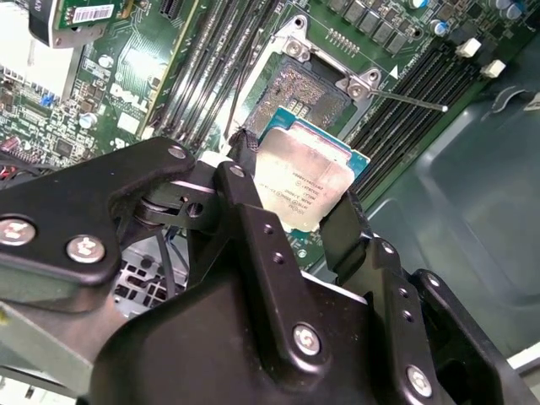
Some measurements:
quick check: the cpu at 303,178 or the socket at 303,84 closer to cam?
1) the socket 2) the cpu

2

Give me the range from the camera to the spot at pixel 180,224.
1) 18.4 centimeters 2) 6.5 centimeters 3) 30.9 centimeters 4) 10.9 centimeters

4

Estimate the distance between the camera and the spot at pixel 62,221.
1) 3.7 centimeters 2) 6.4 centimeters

2

